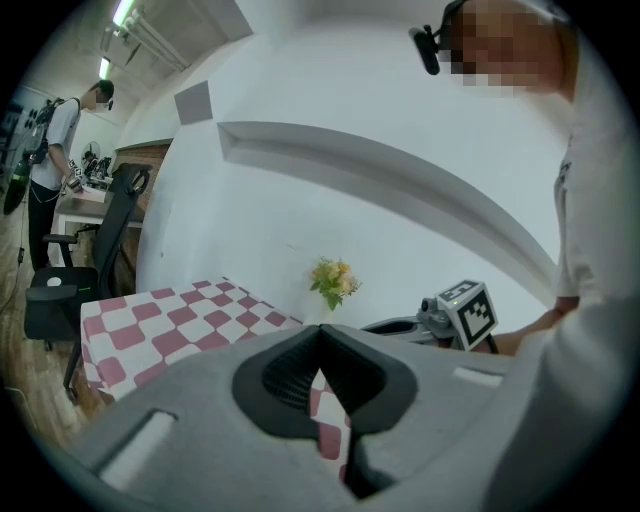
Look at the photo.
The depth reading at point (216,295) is 53.2 centimeters.
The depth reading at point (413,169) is 45.5 centimeters.
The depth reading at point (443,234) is 51.7 centimeters.
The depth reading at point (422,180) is 49.0 centimeters.
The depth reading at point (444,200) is 51.1 centimeters.
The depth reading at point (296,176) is 62.5 centimeters.
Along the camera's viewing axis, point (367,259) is 57.7 centimeters out.
